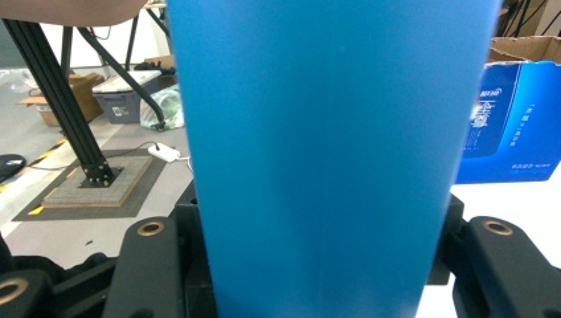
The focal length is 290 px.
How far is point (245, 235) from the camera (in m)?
0.062
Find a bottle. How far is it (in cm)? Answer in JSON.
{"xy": [331, 153], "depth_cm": 5.3}
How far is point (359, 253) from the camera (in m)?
0.064
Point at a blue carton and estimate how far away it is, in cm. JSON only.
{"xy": [508, 125], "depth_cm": 33.5}
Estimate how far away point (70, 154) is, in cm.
206.0
